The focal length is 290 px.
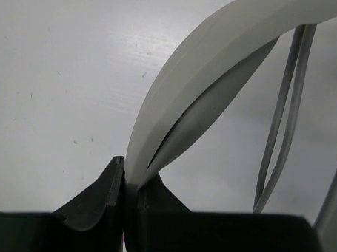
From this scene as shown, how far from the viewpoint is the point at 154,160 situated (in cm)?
9.9

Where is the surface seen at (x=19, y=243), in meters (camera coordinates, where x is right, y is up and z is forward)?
(-0.016, -0.013, 0.030)

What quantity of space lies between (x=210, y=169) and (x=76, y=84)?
7.86 inches

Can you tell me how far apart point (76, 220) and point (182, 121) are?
0.148ft

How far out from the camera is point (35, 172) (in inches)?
16.24

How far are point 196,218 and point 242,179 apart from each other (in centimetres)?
31.8

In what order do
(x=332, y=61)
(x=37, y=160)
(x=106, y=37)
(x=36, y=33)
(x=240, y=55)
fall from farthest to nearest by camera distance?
(x=37, y=160), (x=36, y=33), (x=106, y=37), (x=332, y=61), (x=240, y=55)

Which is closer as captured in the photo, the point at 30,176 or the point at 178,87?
the point at 178,87

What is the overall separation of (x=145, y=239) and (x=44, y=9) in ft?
1.301

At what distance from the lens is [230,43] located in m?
0.081

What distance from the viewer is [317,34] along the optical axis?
293 millimetres

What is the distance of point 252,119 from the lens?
32.2 centimetres

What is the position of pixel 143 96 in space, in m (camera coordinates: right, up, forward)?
(-0.030, 0.035, 0.348)

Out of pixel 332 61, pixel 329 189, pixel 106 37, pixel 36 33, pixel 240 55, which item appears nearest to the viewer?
pixel 240 55

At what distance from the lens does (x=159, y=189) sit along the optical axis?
98 millimetres

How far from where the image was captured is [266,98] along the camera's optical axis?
31.4 centimetres

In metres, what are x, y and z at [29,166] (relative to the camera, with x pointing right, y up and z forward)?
(-0.206, -0.059, 0.413)

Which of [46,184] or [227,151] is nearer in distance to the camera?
[227,151]

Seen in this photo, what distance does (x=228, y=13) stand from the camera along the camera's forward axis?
8.9cm

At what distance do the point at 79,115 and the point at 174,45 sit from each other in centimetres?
15.3

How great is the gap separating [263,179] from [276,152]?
0.107 feet

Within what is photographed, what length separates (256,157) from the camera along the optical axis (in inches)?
12.93

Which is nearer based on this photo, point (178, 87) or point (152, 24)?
point (178, 87)
